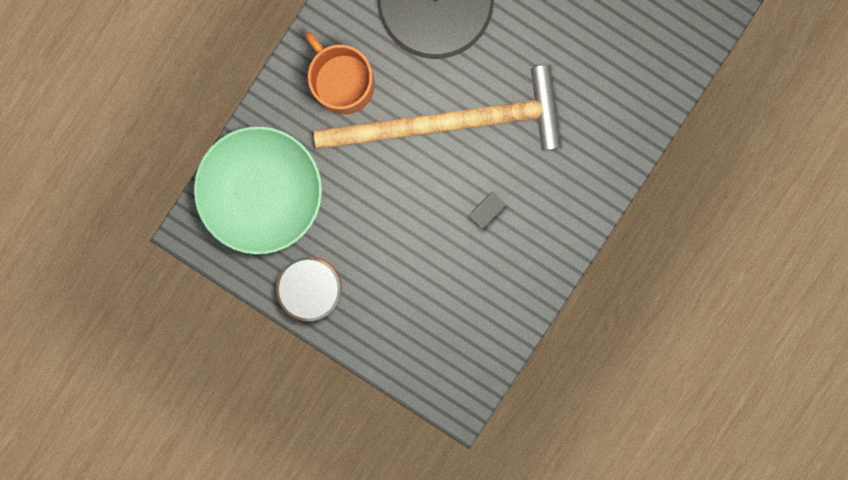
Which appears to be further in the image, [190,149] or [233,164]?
[190,149]

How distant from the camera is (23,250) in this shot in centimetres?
264.6

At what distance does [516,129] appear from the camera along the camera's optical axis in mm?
1768

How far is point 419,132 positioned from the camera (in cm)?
174.7

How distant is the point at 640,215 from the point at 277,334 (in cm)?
76.8

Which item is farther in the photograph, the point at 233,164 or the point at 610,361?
the point at 610,361

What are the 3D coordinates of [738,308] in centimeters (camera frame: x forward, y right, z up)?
(264.9, 63.3, -13.8)

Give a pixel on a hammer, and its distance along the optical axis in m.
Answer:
(460, 119), 1.742 m

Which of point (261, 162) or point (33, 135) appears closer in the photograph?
point (261, 162)

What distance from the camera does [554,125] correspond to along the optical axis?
5.720 ft

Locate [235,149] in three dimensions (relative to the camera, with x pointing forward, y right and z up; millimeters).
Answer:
(1751, -251, 120)

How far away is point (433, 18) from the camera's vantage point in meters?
1.747

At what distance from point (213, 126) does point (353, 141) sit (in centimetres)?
95.8

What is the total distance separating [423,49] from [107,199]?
1112 millimetres

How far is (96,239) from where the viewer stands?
264.6cm

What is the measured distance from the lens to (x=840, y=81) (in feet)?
8.666

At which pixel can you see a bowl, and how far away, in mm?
(257, 190), 1765 mm

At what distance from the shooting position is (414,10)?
1.747 meters

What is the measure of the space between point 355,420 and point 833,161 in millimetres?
1093
